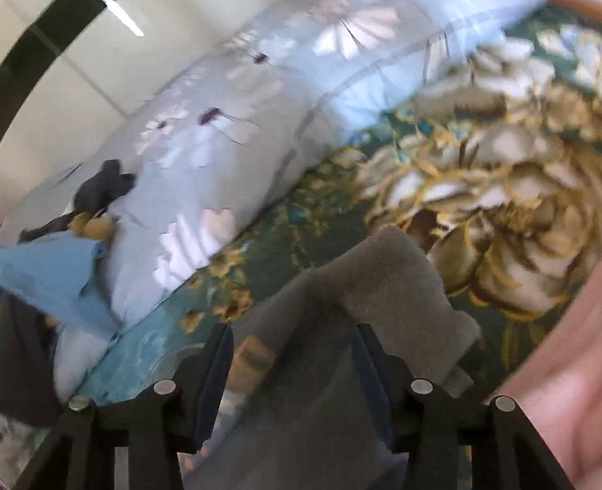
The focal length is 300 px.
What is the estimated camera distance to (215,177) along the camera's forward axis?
0.936 feet

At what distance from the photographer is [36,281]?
254 millimetres

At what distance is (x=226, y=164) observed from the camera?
28.4cm

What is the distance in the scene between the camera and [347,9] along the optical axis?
1.430ft

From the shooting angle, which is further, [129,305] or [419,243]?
[129,305]

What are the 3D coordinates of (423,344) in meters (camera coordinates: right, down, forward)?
(0.065, 0.052, 0.141)

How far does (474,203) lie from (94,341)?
17.31 inches

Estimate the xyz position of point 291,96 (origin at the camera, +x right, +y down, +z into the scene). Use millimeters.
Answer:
(-9, -152, 277)

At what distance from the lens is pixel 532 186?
16.3 cm

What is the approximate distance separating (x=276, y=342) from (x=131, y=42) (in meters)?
1.527

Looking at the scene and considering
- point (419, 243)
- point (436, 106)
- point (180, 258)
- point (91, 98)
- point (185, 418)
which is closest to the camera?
point (185, 418)

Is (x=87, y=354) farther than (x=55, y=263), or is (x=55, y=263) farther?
(x=87, y=354)

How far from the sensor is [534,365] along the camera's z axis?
110 millimetres

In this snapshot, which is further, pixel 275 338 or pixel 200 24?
pixel 200 24

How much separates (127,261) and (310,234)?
0.770 ft

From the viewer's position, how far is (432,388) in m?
0.074

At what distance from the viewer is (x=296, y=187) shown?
11.15 inches

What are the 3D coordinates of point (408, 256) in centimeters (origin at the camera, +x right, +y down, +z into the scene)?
(6.3, 0.6, 16.6)

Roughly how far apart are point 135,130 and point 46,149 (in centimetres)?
88.0

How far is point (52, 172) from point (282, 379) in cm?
169.0

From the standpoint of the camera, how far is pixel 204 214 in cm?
28.2

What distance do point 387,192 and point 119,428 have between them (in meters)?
0.228

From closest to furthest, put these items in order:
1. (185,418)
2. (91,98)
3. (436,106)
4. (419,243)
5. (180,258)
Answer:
1. (185,418)
2. (419,243)
3. (436,106)
4. (180,258)
5. (91,98)
